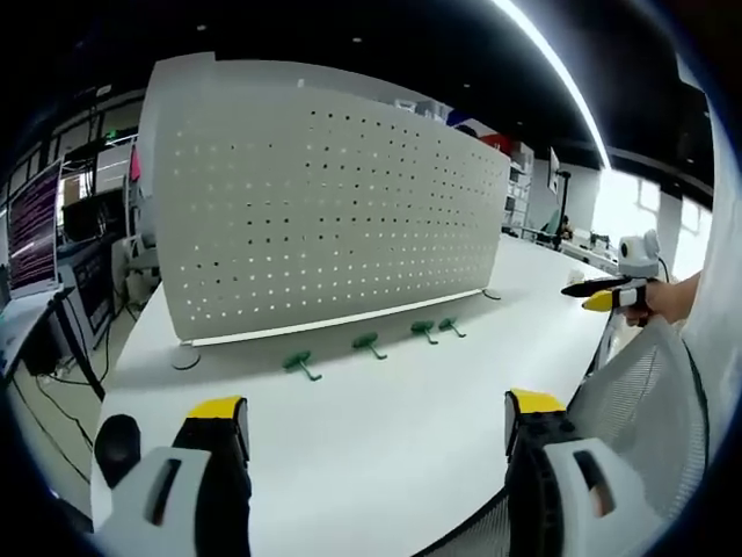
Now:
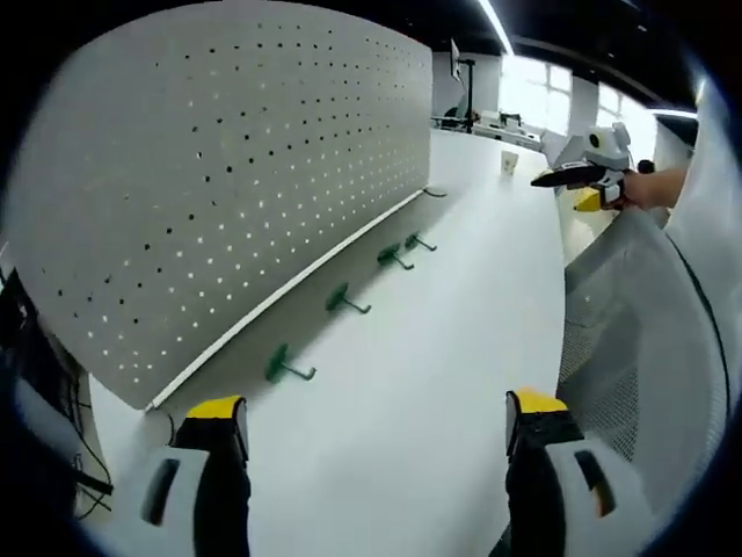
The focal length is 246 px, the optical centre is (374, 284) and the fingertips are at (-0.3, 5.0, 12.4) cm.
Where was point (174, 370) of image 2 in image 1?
[221, 331]
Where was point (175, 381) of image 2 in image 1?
[216, 339]
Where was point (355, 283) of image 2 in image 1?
[384, 338]
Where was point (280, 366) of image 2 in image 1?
[298, 363]
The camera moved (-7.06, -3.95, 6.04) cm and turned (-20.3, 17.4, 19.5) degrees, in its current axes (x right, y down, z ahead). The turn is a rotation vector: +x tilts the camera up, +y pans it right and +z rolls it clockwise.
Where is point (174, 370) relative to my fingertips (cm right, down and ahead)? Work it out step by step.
Match in image 1: (221, 331)
Lens distortion: too large to triangulate
Estimated depth ≈ 19.8 cm
Right of the camera ≈ -23.0 cm
Down from the camera ≈ 9.9 cm
Offset = (right, down, depth) - fingertips = (-23.0, 9.9, 19.8) - (-0.3, 5.0, 12.4) = (-22.7, 4.9, 7.4) cm
Between the fingers? no
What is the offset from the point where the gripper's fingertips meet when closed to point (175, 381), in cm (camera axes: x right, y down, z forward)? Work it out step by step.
Match in image 1: (216, 339)
Lens distortion: too large to triangulate
Estimated depth ≈ 20.1 cm
Right of the camera ≈ -23.6 cm
Down from the camera ≈ 11.5 cm
Offset = (right, down, depth) - fingertips = (-23.6, 11.5, 20.1) - (-0.3, 5.0, 12.4) = (-23.3, 6.5, 7.7) cm
Between the fingers? no
